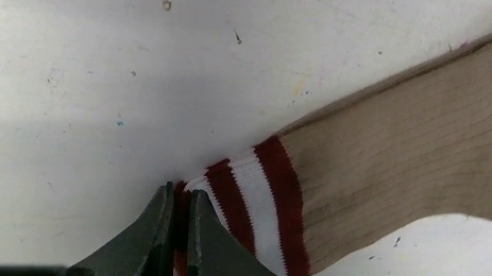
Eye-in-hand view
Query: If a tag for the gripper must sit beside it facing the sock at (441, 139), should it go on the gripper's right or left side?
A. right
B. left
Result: A.
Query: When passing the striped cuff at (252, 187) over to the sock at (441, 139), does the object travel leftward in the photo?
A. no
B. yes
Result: A.
